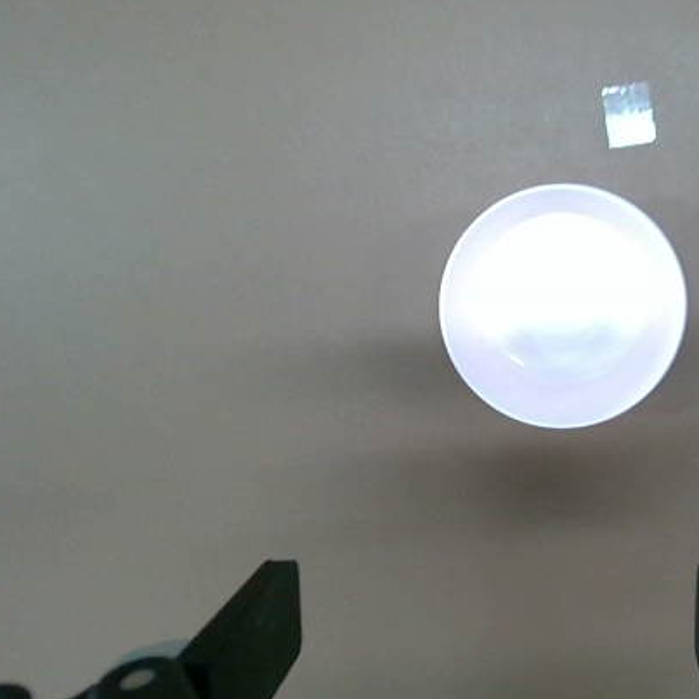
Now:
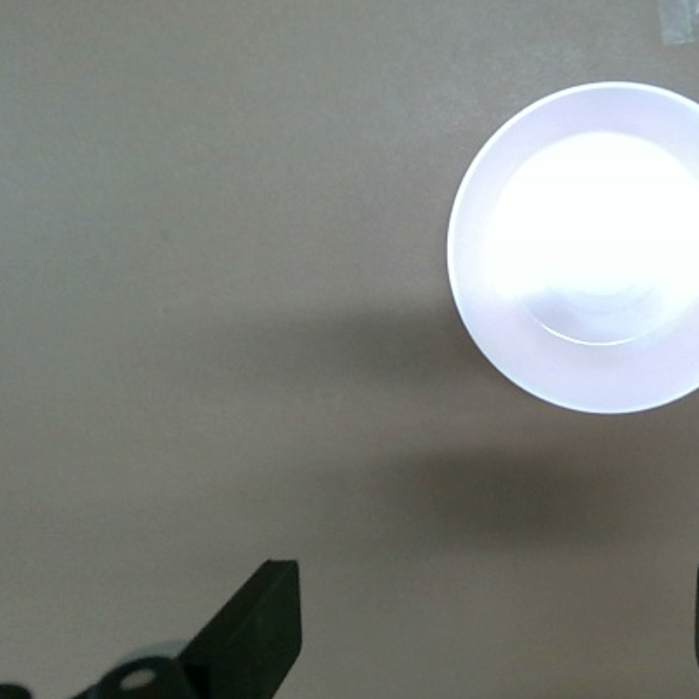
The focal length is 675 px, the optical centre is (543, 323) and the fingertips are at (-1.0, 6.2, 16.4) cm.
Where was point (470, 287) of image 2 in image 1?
[458, 332]
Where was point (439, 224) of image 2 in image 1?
[438, 282]
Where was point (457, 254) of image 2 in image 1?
[446, 308]
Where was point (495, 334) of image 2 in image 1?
[478, 368]
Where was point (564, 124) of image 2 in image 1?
[530, 210]
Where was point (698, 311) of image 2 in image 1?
[635, 349]
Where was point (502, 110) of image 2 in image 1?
[486, 195]
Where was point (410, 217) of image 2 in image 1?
[415, 276]
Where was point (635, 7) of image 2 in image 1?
[588, 119]
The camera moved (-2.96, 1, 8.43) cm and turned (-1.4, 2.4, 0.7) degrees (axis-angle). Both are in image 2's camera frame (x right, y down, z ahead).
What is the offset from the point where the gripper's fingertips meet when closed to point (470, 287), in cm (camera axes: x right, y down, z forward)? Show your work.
Same point in image 1: (458, 332)
Lens distortion: small
With the camera's turn undone = (458, 332) rotated by (1.4, -2.4, -0.7) degrees = (429, 317)
Parallax in x = 429 - 470 = -41 px
Pixels from centre = 429 - 543 = -114 px
Depth = (focal length * move right - pixels from centre * move ahead) / parallax = (675 * (-2.96) - (-114) * 8.43) / (-41) = (-1998 - (-961.02)) / (-41) = -1036.98 / (-41) = 25.3 cm
Right of the camera = (x - centre x) * depth / focal length = (470 - 543) * 25.3 / 675 = -2.7 cm
Down from the camera = (y - centre y) * depth / focal length = (287 - 323) * 25.3 / 675 = -1.3 cm
From the fingertips = (right, down, depth) - fingertips = (-2.7, -1.3, 25.3) - (-1.0, 6.2, 16.4) = (-1.7, -7.5, 8.9) cm
Between the fingers? no
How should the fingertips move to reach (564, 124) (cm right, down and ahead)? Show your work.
Same point in image 1: (530, 210)
Lens distortion: small
With the camera's turn undone = (530, 210) rotated by (1.4, -2.4, -0.7) degrees = (500, 193)
Parallax in y = 193 - 124 = 69 px
Pixels from centre = 193 - 323 = -130 px
Depth = (focal length * move down - pixels from centre * move ahead) / parallax = (675 * 1 - (-130) * 8.43) / 69 = (675 - (-1095.9)) / 69 = 1770.9 / 69 = 25.7 cm
Right of the camera = (x - centre x) * depth / focal length = (564 - 543) * 25.7 / 675 = 0.8 cm
Down from the camera = (y - centre y) * depth / focal length = (124 - 323) * 25.7 / 675 = -7.6 cm
From the fingertips = (right, down, depth) - fingertips = (0.8, -7.6, 25.7) - (-1.0, 6.2, 16.4) = (1.8, -13.8, 9.3) cm
Between the fingers? no
